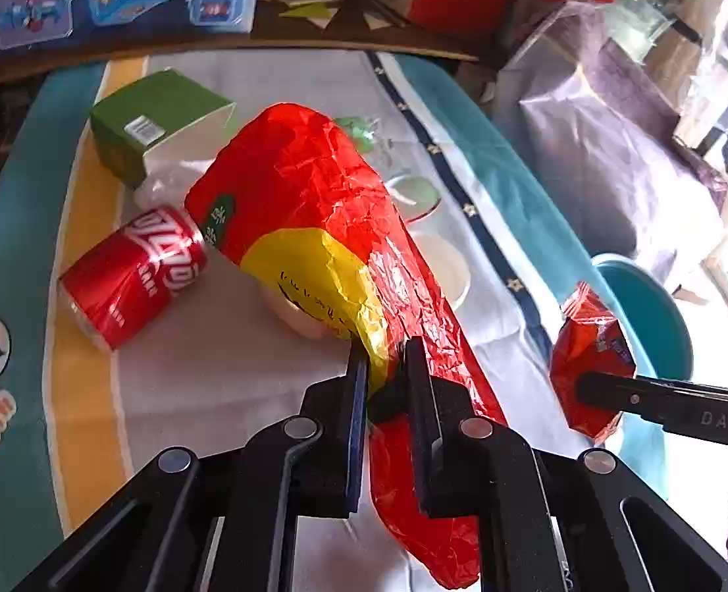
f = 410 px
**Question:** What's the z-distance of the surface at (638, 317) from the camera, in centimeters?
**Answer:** around 52.7 cm

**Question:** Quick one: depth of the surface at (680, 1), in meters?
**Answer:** around 0.512 m

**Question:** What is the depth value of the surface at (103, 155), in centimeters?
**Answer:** around 28.5 cm

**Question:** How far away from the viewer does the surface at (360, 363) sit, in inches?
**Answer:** around 4.0 in

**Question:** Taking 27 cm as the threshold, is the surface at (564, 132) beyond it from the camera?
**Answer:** yes

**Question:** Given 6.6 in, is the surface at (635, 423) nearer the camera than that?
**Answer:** no

